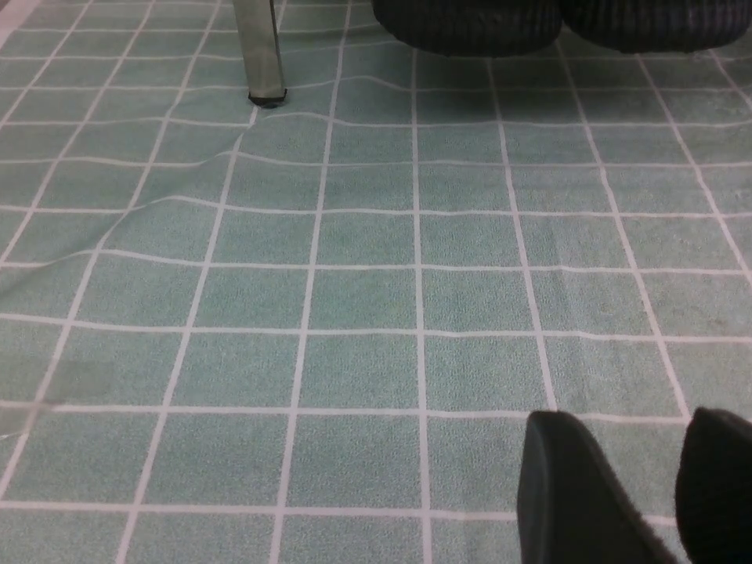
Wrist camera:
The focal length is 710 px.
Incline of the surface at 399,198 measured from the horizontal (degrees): 0°
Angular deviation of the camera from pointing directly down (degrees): 48°
